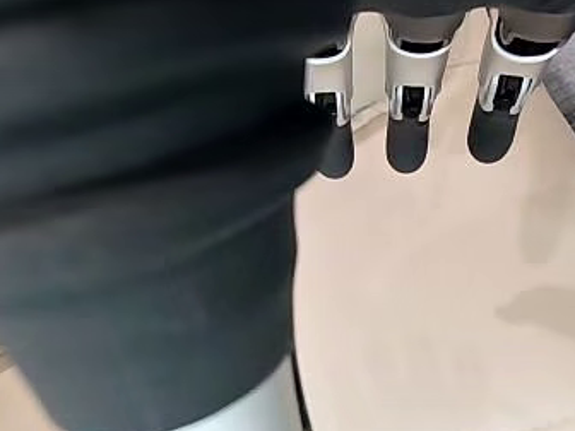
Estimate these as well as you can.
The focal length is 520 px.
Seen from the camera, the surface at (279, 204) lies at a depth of 2.5 in.
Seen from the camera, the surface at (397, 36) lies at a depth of 5.6 in.
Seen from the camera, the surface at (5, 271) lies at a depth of 2.2 in.
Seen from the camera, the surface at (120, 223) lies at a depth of 2.1 in.
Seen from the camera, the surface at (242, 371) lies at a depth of 2.5 in.
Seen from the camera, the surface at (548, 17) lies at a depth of 4.3 in.
